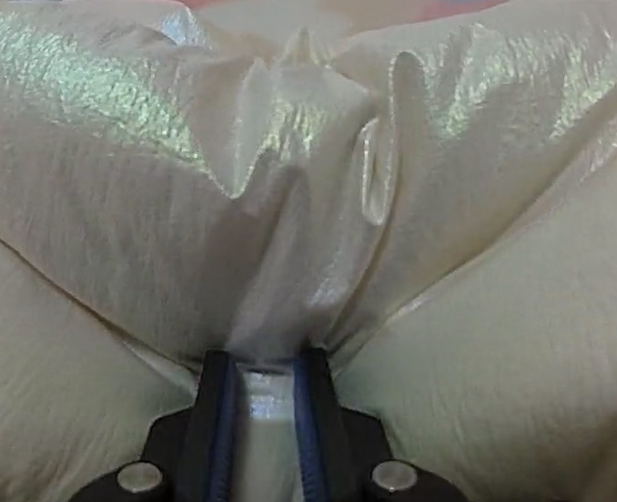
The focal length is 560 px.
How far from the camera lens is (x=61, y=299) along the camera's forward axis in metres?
0.12

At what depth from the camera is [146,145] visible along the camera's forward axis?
11.4cm

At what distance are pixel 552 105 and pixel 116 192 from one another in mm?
99

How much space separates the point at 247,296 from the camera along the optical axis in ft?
0.39

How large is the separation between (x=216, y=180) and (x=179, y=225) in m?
0.01

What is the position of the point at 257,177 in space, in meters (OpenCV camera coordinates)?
(-0.010, -0.015, 0.111)

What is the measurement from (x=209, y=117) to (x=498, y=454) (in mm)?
90

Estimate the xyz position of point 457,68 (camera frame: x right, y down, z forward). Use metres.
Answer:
(0.035, -0.042, 0.123)

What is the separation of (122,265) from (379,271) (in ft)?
0.18

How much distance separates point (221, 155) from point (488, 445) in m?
0.08

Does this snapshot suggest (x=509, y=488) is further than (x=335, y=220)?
No

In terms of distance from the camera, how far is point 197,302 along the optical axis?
11.9 cm

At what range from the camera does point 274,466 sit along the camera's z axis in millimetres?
104

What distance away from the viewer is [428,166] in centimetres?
11.5

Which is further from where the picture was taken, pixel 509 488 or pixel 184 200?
pixel 184 200

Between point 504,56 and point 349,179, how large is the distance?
0.05 m

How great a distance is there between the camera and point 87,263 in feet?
0.39

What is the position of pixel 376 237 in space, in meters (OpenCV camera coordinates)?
(0.014, -0.003, 0.114)

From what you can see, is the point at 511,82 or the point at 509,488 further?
the point at 511,82

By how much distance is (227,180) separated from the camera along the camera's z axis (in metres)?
0.11

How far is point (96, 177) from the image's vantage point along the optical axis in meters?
0.11
